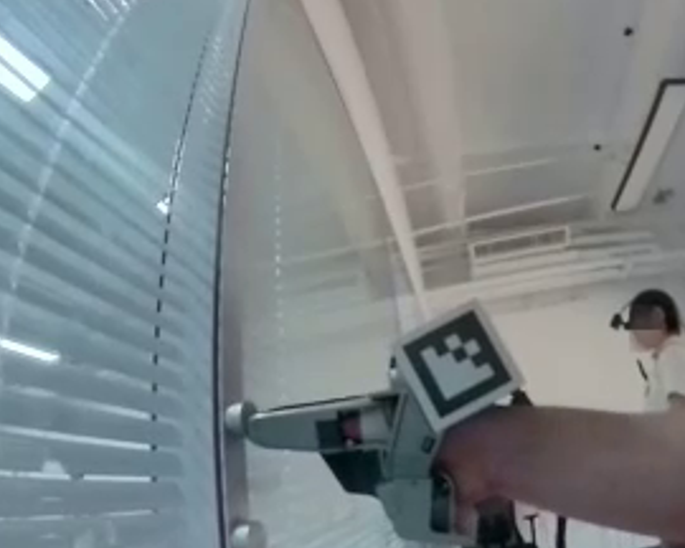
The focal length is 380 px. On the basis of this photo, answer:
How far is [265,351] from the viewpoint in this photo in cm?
40.5

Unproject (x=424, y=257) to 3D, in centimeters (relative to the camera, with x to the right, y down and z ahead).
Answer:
(77.6, -17.2, 367.1)

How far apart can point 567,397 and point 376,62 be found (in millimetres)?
2867

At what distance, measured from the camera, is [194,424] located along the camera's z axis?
10.74 inches

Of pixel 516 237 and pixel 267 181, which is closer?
pixel 267 181

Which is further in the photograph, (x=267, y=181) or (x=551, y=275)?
(x=551, y=275)

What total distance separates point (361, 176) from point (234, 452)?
4.314 ft

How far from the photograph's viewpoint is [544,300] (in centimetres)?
337.7

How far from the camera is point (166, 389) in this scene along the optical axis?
261mm

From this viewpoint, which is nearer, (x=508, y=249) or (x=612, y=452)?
(x=612, y=452)

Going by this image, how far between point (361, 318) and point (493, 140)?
93.68 inches

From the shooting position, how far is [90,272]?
0.23m

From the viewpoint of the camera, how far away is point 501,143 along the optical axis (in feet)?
9.11

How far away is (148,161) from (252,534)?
1.044ft

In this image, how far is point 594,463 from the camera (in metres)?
0.18

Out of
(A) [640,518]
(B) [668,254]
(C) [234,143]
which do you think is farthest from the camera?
(B) [668,254]

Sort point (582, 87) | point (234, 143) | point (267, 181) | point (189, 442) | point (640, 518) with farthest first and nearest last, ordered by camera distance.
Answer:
point (582, 87) > point (267, 181) > point (234, 143) > point (189, 442) > point (640, 518)

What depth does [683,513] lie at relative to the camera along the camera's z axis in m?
0.15

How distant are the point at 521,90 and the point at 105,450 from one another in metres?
2.90

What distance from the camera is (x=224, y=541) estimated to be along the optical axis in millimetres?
228

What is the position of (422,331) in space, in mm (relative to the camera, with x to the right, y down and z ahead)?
(51, 35, 238)

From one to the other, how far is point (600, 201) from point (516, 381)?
3.63 metres

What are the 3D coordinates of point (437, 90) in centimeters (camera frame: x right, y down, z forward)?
(58.9, -120.5, 246.5)
